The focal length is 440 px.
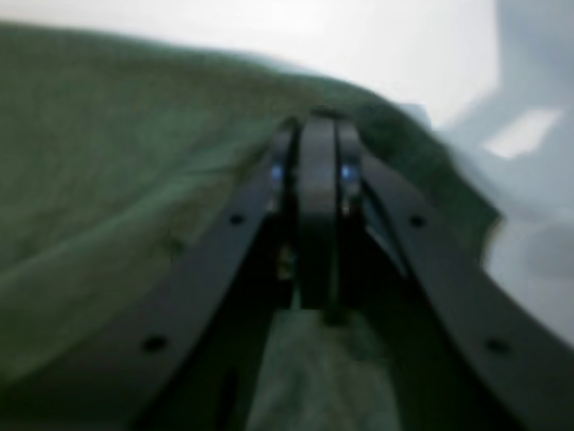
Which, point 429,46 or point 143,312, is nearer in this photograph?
point 143,312

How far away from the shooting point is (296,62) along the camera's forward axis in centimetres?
11.5

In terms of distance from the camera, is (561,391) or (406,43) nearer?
(561,391)

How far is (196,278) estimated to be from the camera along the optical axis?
0.235ft

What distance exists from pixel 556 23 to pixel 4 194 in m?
0.168

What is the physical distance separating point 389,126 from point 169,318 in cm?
7.4

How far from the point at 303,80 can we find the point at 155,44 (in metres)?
0.043

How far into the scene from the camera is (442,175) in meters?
0.113

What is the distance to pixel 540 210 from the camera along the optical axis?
113 mm

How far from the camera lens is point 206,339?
6.2 centimetres

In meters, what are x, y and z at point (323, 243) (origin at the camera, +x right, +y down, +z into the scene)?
(0.008, 0.006, 0.093)

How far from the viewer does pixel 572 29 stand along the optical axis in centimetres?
9.3

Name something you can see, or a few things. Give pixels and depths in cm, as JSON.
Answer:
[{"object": "cloth", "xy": [13, 141], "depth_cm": 14.3}]

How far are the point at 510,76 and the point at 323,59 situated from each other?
47 millimetres

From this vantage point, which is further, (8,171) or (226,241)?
(8,171)

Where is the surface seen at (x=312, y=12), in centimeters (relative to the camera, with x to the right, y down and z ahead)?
(0.7, -5.1, 10.7)

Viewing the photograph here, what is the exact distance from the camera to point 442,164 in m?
0.113

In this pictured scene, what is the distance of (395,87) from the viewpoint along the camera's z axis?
0.359 feet
